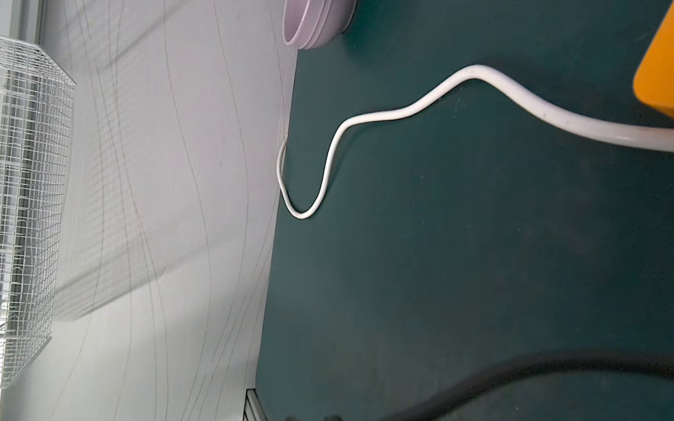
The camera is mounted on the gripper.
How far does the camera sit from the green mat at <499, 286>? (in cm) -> 20.9
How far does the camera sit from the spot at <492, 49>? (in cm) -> 24.6
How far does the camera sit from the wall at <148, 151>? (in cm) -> 56.2
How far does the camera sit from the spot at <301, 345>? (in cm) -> 43.0
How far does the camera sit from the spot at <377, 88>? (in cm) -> 37.0
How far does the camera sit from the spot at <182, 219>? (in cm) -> 58.5
